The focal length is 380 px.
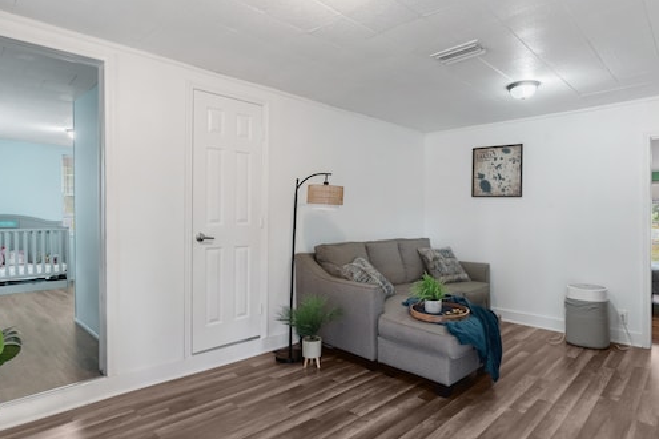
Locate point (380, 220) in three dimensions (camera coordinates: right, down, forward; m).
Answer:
(0.66, 0.01, 4.84)

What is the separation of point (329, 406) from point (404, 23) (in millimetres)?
2567

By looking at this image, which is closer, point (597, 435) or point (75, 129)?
point (597, 435)

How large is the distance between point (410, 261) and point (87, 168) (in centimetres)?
371

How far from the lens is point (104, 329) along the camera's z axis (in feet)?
9.42

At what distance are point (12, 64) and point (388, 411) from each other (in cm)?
409

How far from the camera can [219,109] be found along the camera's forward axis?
11.1 ft

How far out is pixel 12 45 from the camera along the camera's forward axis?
2.60 meters

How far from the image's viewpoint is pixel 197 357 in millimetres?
3277

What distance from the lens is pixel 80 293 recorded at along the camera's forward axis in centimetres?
448

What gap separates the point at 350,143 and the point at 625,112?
9.53ft

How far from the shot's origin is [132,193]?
2940mm

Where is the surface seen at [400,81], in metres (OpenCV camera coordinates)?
(0.65, -1.25, 3.41)

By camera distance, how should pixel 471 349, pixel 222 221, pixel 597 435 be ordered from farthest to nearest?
pixel 222 221
pixel 471 349
pixel 597 435

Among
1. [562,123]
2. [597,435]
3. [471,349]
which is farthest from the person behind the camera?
[562,123]

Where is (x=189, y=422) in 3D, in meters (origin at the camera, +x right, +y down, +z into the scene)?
(-0.87, 1.27, 2.48)

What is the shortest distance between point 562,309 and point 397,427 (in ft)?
9.52

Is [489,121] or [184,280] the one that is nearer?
[184,280]

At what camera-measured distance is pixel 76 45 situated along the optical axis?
2690mm

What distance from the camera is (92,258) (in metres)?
4.02

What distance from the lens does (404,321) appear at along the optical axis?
299cm

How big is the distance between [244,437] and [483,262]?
3655 millimetres

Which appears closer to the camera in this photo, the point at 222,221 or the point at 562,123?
the point at 222,221
